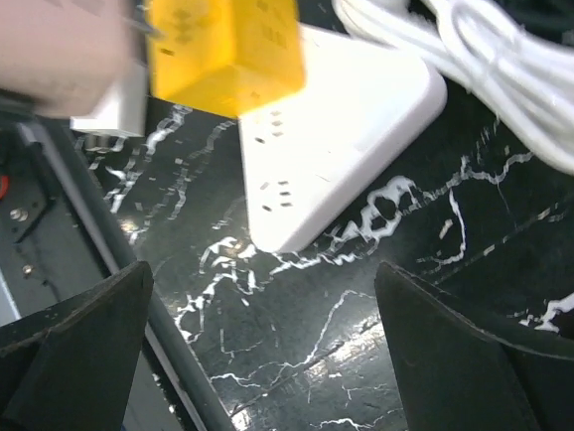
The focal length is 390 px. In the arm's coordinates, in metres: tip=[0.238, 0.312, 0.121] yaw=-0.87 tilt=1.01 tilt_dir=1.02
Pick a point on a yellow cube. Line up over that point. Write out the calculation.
Yellow cube: pixel (224, 42)
Spot straight below the gripper: (342, 259)
Gap right in the image ≈ -0.023 m
Gap up in the image ≈ 0.101 m
Image right, in the arm's axes = (cos(yaw), sin(yaw)) = (cos(-0.87), sin(-0.87)) = (0.645, -0.764)
Image up, in the arm's axes = (-sin(yaw), cos(yaw)) = (0.764, 0.645)
Move = gap right × image right + gap up × image up = -0.023 × (0.645, -0.764) + 0.101 × (0.764, 0.645) = (0.062, 0.083) m
New position = tip + move = (0.238, 0.312) + (0.062, 0.083) = (0.300, 0.395) m
Length of the move = √(0.062² + 0.083²) = 0.104 m
Already lined up (within 0.02 m)? 0.104 ≥ 0.02, so no
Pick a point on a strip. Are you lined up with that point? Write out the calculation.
Strip: pixel (345, 126)
Spot straight below the gripper: (342, 259)
Gap right in the image ≈ 0.016 m
Gap up in the image ≈ 0.070 m
Image right, in the arm's axes = (cos(yaw), sin(yaw)) = (cos(-0.87), sin(-0.87)) = (0.645, -0.764)
Image up, in the arm's axes = (-sin(yaw), cos(yaw)) = (0.764, 0.645)
Move = gap right × image right + gap up × image up = 0.016 × (0.645, -0.764) + 0.070 × (0.764, 0.645) = (0.064, 0.033) m
New position = tip + move = (0.238, 0.312) + (0.064, 0.033) = (0.302, 0.345) m
Length of the move = √(0.064² + 0.033²) = 0.072 m
Lined up (within 0.02 m)? 0.072 ≥ 0.02, so no
